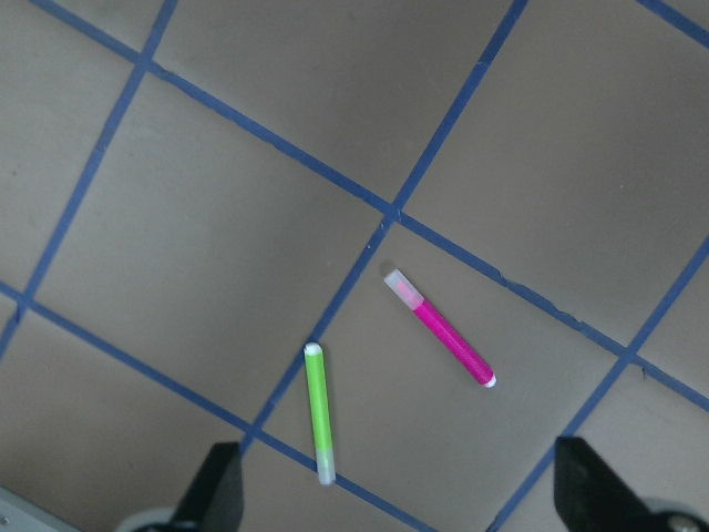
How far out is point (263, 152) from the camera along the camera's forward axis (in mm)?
428

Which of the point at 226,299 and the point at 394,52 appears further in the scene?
the point at 226,299

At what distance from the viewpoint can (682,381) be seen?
0.448 meters

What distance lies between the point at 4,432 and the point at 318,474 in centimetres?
30.3

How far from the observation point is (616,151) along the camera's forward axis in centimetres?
41.4

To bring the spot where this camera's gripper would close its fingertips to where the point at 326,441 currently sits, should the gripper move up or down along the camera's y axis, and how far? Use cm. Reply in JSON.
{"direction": "down", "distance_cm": 10.1}

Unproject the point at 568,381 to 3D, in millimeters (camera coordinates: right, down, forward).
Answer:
(186, 102, 453)

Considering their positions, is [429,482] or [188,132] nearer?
[188,132]

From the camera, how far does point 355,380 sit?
0.463 m

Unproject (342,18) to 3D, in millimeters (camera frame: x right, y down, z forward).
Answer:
(-11, -195, 405)

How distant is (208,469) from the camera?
12.8 centimetres

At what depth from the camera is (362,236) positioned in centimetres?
43.7

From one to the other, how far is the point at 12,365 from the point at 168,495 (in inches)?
7.48

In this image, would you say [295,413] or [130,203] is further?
[295,413]

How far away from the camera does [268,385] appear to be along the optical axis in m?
0.468

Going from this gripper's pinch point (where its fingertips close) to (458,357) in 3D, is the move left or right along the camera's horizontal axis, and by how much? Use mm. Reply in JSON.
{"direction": "right", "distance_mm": 76}

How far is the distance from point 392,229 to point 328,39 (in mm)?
160

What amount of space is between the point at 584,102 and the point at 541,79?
39 millimetres

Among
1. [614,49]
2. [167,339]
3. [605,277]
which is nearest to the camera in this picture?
[614,49]

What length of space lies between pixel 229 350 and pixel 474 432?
233mm

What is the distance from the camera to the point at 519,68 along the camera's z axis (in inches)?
15.97

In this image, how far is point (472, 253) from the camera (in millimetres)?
435

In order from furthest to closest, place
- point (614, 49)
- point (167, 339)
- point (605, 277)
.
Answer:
point (167, 339) → point (605, 277) → point (614, 49)

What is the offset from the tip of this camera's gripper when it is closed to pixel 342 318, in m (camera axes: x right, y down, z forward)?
(-0.024, -0.012, 0.292)

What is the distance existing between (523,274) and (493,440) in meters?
0.155

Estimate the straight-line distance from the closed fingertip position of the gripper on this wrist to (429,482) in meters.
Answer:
0.354

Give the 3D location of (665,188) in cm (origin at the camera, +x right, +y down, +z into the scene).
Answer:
(25.1, -6.3, 41.8)
